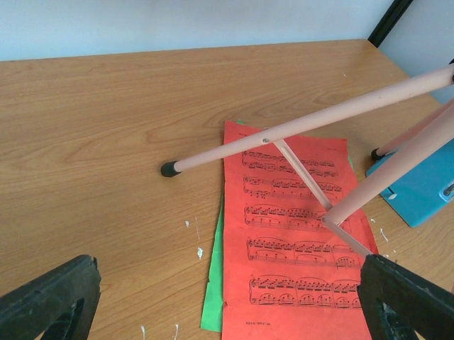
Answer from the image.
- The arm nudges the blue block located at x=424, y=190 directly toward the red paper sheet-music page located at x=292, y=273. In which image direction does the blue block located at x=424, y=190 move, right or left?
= left
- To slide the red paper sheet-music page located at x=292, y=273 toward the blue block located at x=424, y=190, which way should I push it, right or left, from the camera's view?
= right
